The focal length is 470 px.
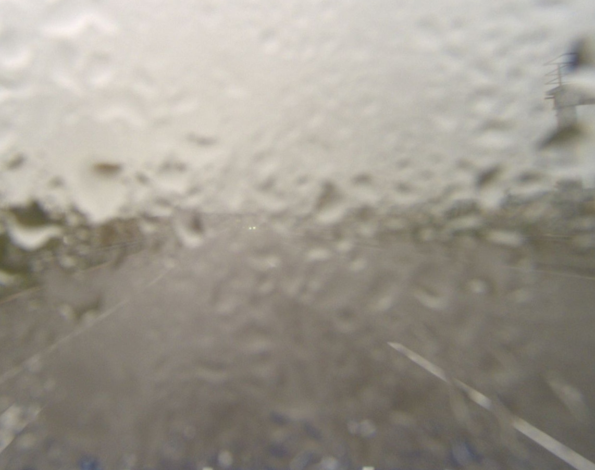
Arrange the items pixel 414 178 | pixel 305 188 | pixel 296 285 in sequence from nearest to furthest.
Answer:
pixel 414 178
pixel 305 188
pixel 296 285

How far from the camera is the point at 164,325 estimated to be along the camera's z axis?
7.62 meters

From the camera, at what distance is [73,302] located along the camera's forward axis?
10.1 m

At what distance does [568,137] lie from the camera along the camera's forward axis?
55.8ft

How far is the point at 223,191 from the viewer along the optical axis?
351cm

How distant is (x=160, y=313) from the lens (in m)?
8.38

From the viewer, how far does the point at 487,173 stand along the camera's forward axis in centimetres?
316

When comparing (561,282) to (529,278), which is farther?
(529,278)

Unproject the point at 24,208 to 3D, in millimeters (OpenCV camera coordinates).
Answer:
(-18131, -1737, 28462)

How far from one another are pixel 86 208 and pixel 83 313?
38.5 metres

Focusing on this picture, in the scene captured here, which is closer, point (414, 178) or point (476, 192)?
point (476, 192)

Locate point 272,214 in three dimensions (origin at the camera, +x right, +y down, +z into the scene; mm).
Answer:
(-241, -168, 3879)

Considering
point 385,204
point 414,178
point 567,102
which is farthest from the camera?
point 567,102

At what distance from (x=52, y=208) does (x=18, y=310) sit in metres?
28.2

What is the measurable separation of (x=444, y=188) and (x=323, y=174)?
2.88 ft

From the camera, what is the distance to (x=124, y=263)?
20.8 meters

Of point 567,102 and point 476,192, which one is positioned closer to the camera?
point 476,192

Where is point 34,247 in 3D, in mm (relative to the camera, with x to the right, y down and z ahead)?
(-12009, 591, 19643)

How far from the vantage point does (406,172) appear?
3263 mm

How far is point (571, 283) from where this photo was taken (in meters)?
5.16

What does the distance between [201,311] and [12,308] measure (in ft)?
14.8

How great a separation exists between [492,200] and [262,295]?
824 centimetres

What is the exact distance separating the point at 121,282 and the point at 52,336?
6.98 m
